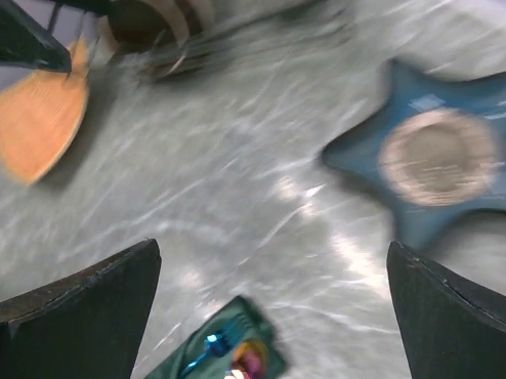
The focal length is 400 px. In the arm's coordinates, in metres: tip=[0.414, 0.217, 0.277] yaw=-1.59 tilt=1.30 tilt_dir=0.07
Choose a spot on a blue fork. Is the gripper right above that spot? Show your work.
Blue fork: pixel (219, 342)
Spot straight below the gripper: (370, 328)
Error right in the image ≈ -0.147 m
Error up in the image ≈ -0.011 m
Image right, in the arm's axes = (cos(yaw), sin(yaw)) = (cos(-1.59), sin(-1.59)) = (-0.019, -1.000)
Image up, in the arm's axes = (-sin(yaw), cos(yaw)) = (1.000, -0.019)
Move = error right × image right + error up × image up = -0.147 × (-0.019, -1.000) + (-0.011) × (1.000, -0.019) = (-0.008, 0.147) m
Target = tip + move = (0.414, 0.217) + (-0.008, 0.147) = (0.406, 0.364) m
Length of the move = √((-0.008)² + 0.147²) = 0.147 m
Lined up (within 0.02 m)? 0.147 ≥ 0.02, so no
